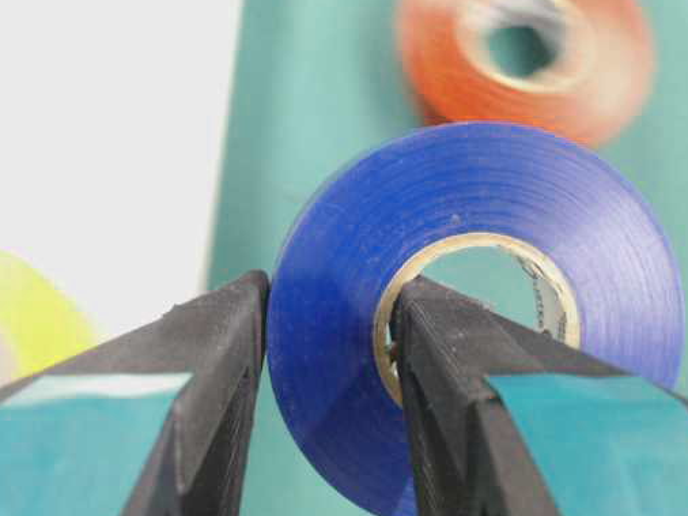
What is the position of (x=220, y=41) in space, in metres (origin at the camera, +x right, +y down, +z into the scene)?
(-0.040, -0.071, 0.282)

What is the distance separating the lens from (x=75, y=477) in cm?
7.7

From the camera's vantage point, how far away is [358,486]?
0.471ft

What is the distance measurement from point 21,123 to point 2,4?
0.142 ft

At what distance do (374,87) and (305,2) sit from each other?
0.039 metres

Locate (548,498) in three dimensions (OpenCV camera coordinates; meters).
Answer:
(0.017, 0.020, 0.072)

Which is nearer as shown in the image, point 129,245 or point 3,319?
point 3,319

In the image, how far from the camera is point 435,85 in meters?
0.263

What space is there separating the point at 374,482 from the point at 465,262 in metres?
0.131

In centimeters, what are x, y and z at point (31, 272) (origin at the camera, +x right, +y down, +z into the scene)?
(-8.7, 0.4, 23.7)

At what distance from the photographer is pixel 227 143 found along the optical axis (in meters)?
0.273

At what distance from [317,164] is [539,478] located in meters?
0.206

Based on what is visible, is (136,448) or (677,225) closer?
(136,448)

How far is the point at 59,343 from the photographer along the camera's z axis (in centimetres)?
23.2

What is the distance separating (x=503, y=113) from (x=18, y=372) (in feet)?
0.516

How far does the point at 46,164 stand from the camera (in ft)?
0.876

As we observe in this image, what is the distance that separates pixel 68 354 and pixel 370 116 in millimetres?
119

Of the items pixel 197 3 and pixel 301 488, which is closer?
pixel 301 488

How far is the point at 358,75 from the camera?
0.927 feet

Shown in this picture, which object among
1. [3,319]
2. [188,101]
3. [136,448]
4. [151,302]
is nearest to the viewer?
[136,448]

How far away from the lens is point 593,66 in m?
0.266

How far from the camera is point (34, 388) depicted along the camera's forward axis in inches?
3.65

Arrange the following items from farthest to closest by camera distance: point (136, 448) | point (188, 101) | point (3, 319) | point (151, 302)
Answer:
point (188, 101) → point (151, 302) → point (3, 319) → point (136, 448)
